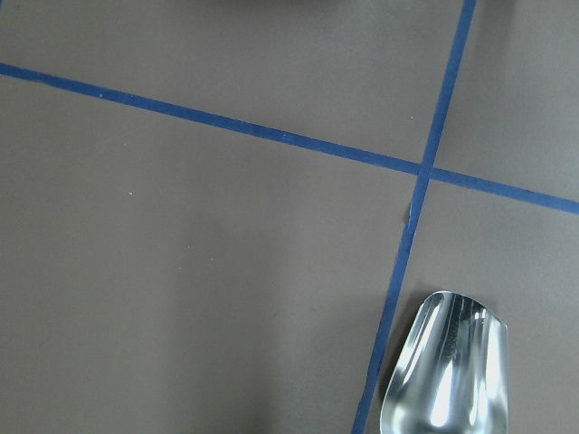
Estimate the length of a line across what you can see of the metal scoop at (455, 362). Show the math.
Actual span ≈ 8.8 cm
Edges: (397, 362), (507, 362)
Apparent span = 507 − 397 = 110 px
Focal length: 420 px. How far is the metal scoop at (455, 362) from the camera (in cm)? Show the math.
Distance from the camera = focal length × actual span / apparent span = 420 × 8.8 / 110 = 33.6 cm
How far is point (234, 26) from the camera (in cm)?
35.7
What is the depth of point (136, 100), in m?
0.36
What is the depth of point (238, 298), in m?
0.36
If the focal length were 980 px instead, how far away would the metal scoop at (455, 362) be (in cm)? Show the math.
Distance from the camera = focal length × actual span / apparent span = 980 × 8.8 / 110 = 78.4 cm
